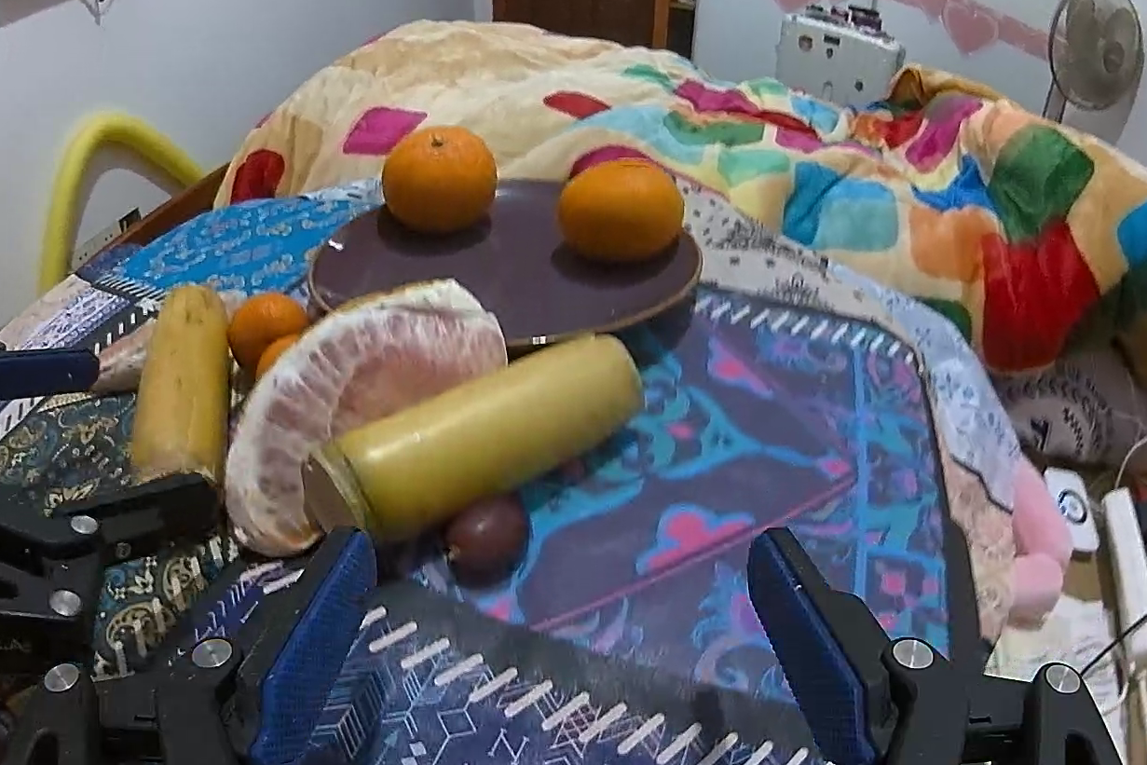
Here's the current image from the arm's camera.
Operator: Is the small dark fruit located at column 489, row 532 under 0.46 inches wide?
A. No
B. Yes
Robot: A
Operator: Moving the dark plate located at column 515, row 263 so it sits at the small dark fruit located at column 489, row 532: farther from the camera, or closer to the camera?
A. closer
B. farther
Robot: A
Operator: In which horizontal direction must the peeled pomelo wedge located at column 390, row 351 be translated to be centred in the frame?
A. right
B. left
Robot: A
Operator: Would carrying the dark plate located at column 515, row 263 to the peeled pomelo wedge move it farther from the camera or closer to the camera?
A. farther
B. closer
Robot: B
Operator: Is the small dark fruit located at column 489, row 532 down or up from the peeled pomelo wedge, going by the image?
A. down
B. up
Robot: A
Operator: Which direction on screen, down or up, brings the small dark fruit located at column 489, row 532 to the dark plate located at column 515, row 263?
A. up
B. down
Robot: A
